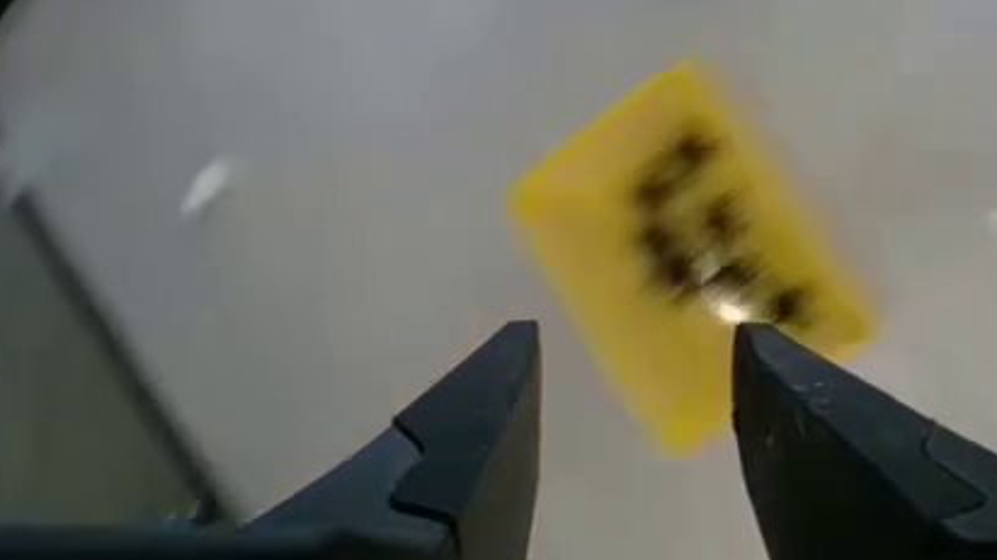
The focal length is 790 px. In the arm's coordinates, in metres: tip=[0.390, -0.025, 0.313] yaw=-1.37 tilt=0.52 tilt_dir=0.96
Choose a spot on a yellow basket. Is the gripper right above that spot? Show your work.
Yellow basket: at (673, 241)
Where the gripper would land: (828, 277)
Offset right in the picture: about -0.079 m
Offset up in the picture: about 0.018 m
Picture right, in the arm's axes = (cos(yaw), sin(yaw)) = (cos(-1.37), sin(-1.37)) = (0.199, -0.980)
Picture up, in the arm's axes = (-sin(yaw), cos(yaw)) = (0.980, 0.199)
Move = offset right * picture right + offset up * picture up = -0.079 * (0.199, -0.980) + 0.018 * (0.980, 0.199) = (0.002, 0.081) m
Target = tip + move = (0.390, -0.025) + (0.002, 0.081) = (0.392, 0.056) m
Distance to move = sqrt(0.002^2 + 0.081^2) = 0.081 m
Lined up (within 0.02 m)? 0.081 >= 0.02, so no
